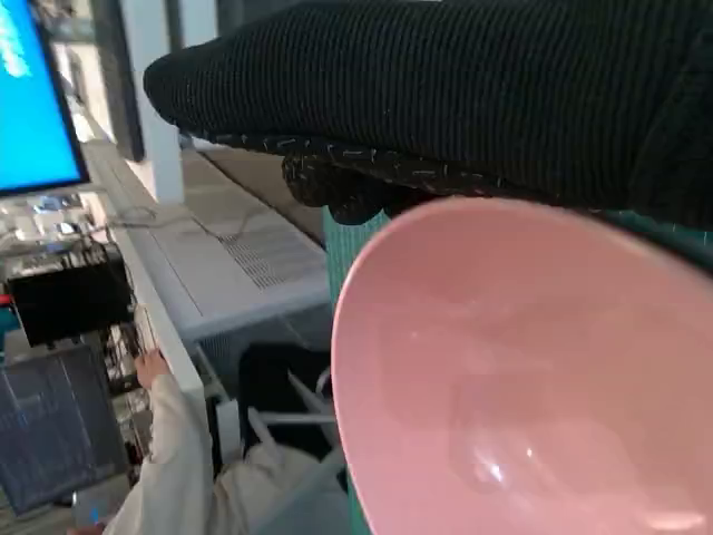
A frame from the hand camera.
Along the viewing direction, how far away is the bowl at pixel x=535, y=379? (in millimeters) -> 127 millimetres
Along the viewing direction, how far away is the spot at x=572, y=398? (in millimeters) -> 122 millimetres
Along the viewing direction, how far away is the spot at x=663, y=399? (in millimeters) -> 98 millimetres
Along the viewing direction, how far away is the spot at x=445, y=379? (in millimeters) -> 136 millimetres
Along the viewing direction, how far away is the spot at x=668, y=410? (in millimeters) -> 98 millimetres
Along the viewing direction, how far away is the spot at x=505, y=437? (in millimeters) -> 137 millimetres
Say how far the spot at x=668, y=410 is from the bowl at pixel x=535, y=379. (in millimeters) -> 34 millimetres
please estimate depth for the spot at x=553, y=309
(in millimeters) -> 108 millimetres
